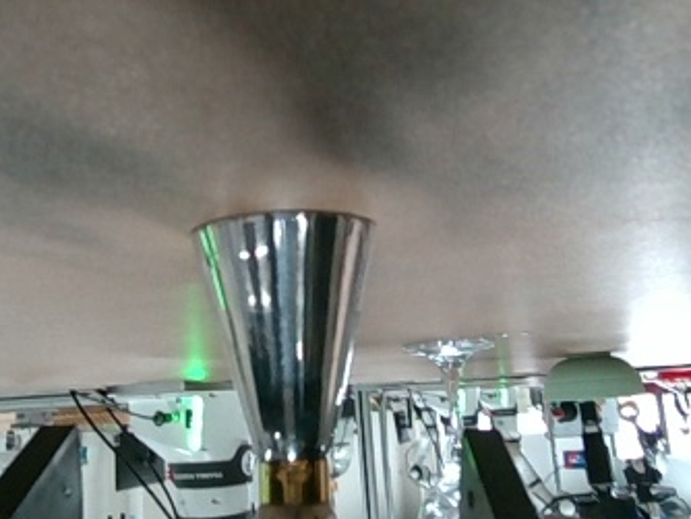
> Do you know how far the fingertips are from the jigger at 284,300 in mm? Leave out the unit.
41
